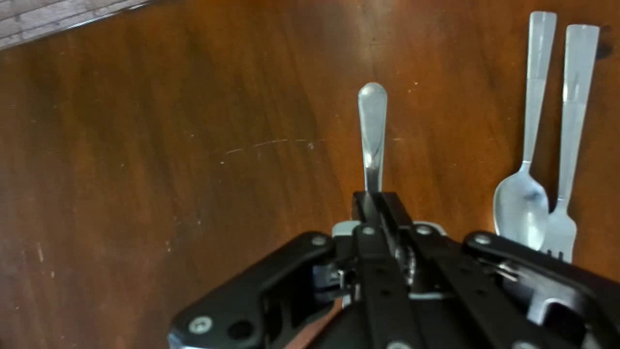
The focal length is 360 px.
Seen from the camera, pixel (416, 192) lies at a depth of 9.7 inches.
The range from the camera to pixel (160, 69) is 10.7 inches.
Pixel (492, 284) is at a depth of 3.6 inches.
The depth of pixel (209, 17) is 10.5 inches.
From where the picture was taken, pixel (290, 89) is about 10.2 inches away.
